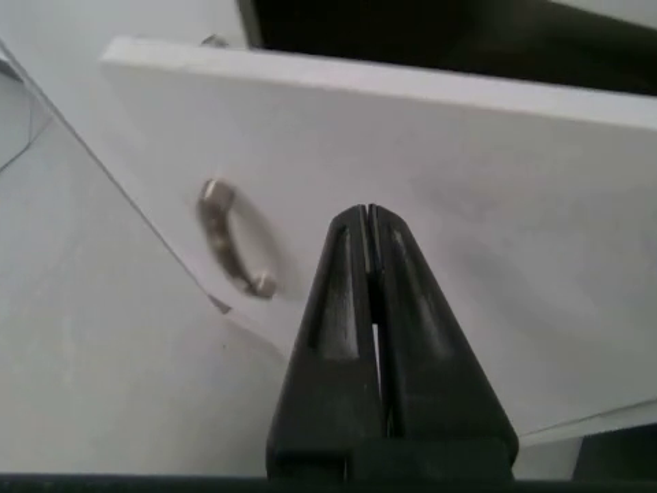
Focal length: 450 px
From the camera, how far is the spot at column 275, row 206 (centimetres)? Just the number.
18.3
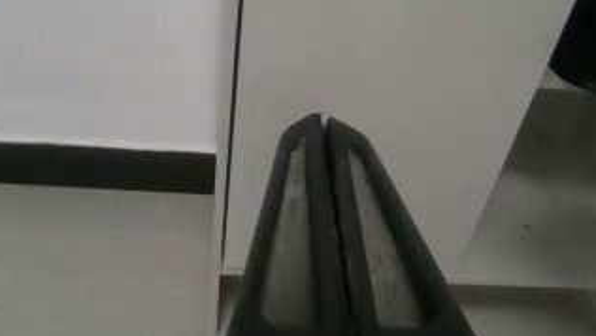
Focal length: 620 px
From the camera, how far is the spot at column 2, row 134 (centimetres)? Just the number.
91.4
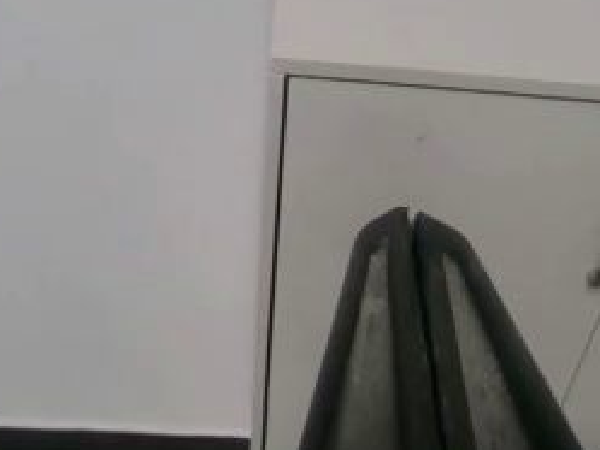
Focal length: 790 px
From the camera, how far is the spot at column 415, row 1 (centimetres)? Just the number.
61.5
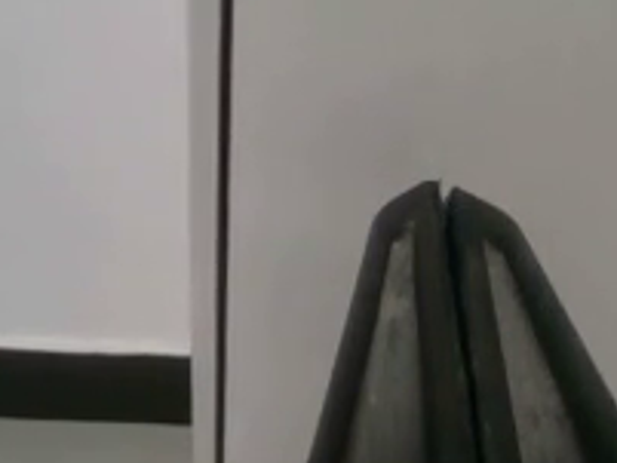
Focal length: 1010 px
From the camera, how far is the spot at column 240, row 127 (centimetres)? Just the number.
35.1
